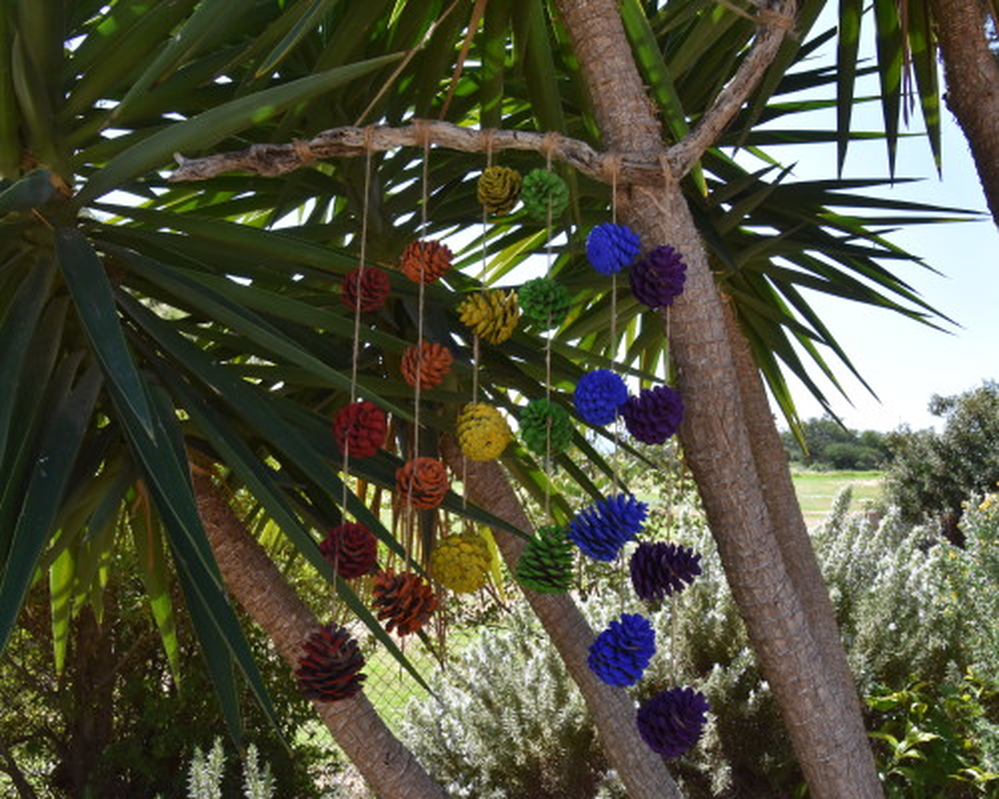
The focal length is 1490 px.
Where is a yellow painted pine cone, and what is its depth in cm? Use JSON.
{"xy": [490, 314], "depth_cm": 155.6}
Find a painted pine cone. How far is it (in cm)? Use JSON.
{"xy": [330, 666], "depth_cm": 145.5}
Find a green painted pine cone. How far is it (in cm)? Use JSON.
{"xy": [546, 562], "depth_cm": 147.0}
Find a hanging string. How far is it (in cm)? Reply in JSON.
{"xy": [358, 332], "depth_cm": 155.2}
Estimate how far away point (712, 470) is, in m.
1.63
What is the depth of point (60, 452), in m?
1.59
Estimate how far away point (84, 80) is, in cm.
178.4
